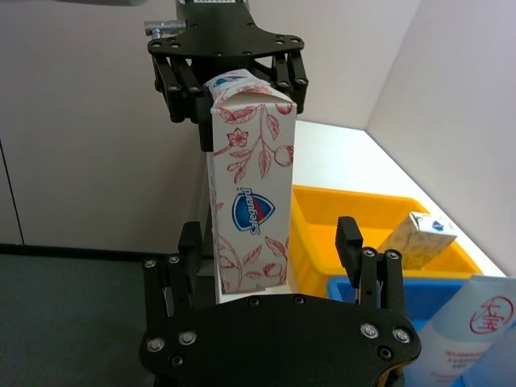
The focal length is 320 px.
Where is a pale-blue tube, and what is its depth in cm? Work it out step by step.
Pixel: (484, 322)
Edge pixels: (438, 310), (482, 353)
Apparent span = sqrt((482 - 438)^2 + (353 - 310)^2) = 62 px
True span ≈ 4.9 cm
Distance from the camera = focal length * true span / apparent span = 320 * 4.9 / 62 = 25.3 cm
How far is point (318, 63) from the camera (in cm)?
88.4
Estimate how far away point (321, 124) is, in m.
1.00
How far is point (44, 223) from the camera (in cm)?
108.6
